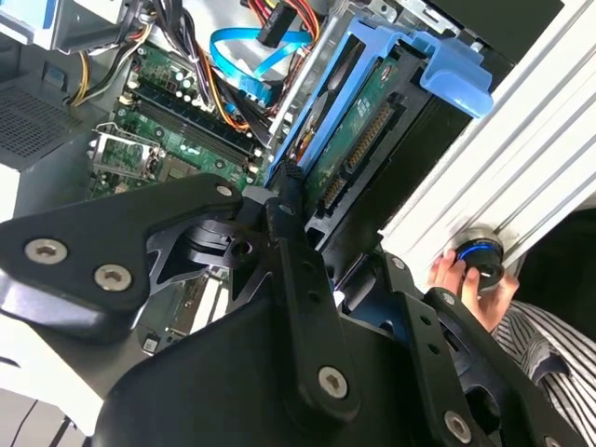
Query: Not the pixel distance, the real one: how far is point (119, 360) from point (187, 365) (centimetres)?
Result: 1.3
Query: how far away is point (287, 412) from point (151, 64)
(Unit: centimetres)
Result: 39.3
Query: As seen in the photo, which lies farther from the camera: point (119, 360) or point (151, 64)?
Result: point (151, 64)
